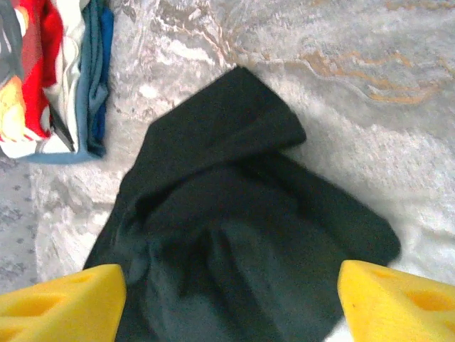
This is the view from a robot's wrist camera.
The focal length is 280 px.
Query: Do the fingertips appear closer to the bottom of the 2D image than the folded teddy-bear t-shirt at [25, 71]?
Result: yes
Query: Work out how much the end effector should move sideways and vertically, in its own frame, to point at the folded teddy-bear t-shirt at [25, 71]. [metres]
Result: 0.231 metres to the left and 0.041 metres up
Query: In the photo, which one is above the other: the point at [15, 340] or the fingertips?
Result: the fingertips
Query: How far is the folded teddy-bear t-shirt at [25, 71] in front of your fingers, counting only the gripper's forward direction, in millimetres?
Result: 262 millimetres
